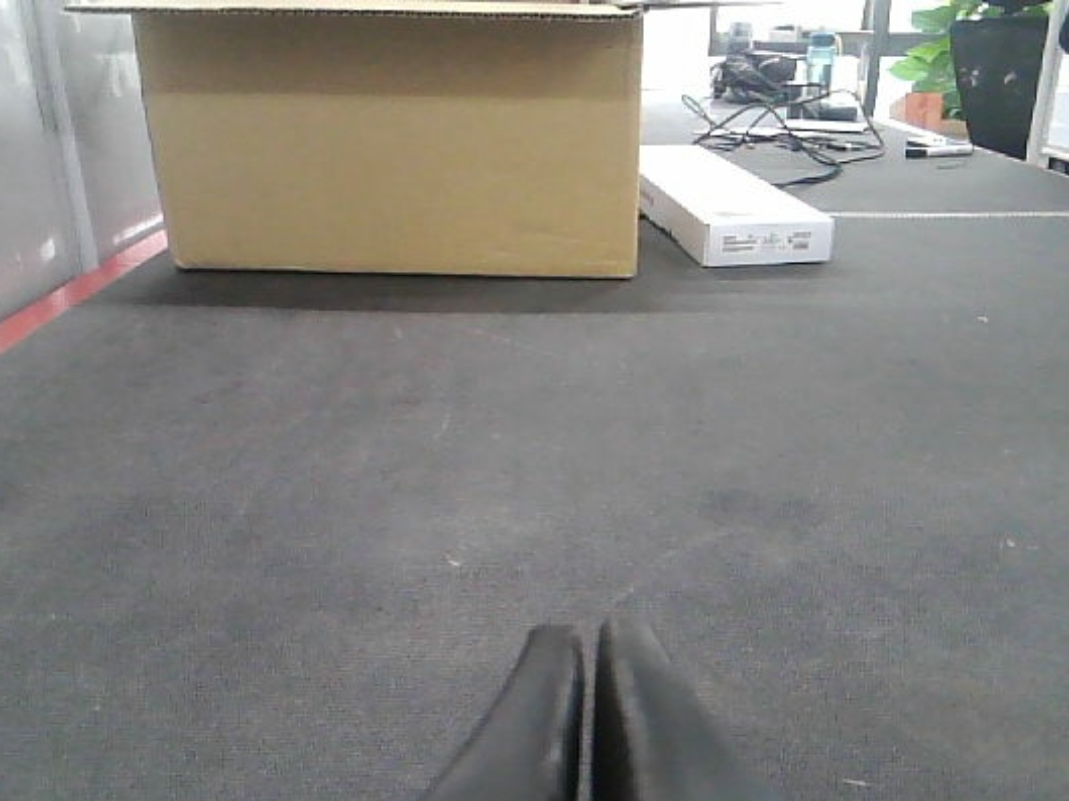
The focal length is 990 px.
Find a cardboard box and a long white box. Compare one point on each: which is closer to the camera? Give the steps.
Cardboard box: pixel (386, 138), depth ≈ 91.9 cm
Long white box: pixel (737, 206), depth ≈ 109.2 cm
Compare the depths: 91.9 < 109.2
Closer to the camera: cardboard box
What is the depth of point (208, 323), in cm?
82.7
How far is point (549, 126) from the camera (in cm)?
91.6
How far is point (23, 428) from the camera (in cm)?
62.4
